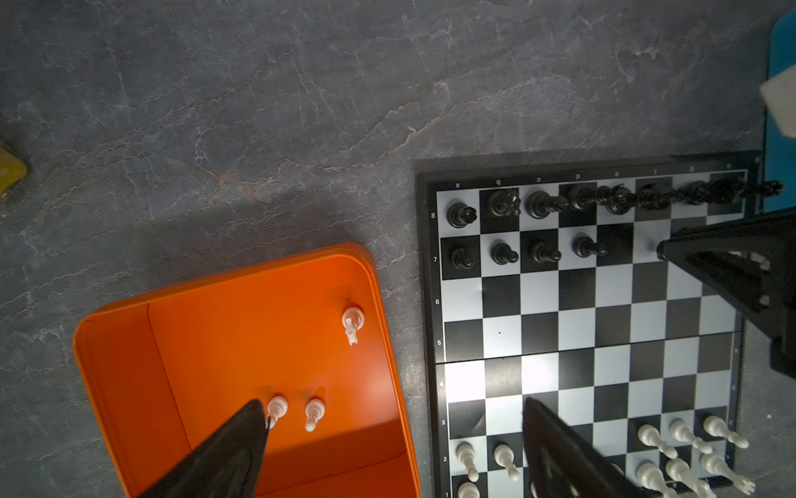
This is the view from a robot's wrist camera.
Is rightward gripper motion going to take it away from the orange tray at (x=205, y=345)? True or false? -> true
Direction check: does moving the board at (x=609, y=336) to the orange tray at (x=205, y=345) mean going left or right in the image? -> left
